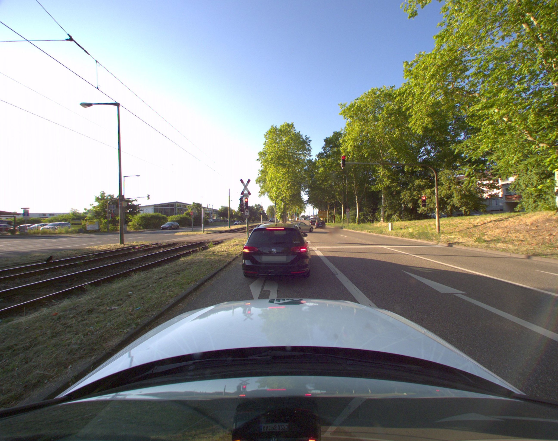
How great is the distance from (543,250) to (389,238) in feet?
27.0

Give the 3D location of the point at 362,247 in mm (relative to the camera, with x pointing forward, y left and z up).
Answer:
(11376, -4319, -1510)

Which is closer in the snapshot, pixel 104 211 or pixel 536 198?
pixel 536 198

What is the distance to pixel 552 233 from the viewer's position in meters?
9.96

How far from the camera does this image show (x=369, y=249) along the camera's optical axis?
1048 cm

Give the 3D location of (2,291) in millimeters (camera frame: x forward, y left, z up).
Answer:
(5039, 6762, -1713)

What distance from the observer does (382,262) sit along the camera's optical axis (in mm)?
7416

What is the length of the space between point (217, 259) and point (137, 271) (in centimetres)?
250

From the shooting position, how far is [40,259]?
30.0 feet

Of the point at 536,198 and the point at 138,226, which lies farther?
the point at 138,226

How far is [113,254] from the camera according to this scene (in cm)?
1138

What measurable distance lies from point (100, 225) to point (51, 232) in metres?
5.88

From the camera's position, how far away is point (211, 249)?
34.3 ft

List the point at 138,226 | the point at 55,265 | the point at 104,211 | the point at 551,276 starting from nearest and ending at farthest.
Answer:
the point at 551,276 < the point at 55,265 < the point at 104,211 < the point at 138,226

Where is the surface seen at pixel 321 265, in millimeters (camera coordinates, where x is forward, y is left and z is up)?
(6951, -1291, -1527)

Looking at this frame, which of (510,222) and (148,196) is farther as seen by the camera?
(148,196)

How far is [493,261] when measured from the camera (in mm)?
7183

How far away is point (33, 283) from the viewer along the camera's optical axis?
5.67 metres

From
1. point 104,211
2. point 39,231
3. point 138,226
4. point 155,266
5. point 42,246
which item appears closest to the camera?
point 155,266

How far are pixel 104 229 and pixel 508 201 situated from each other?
245 ft

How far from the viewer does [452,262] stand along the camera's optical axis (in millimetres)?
7161

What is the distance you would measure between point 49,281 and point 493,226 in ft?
69.8

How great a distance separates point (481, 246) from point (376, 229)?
44.0 ft
